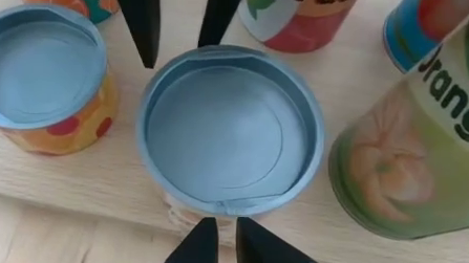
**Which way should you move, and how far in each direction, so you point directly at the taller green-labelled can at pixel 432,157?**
6.5 cm to the right / 2.4 cm up

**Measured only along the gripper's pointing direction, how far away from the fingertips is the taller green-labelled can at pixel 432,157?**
0.8 cm

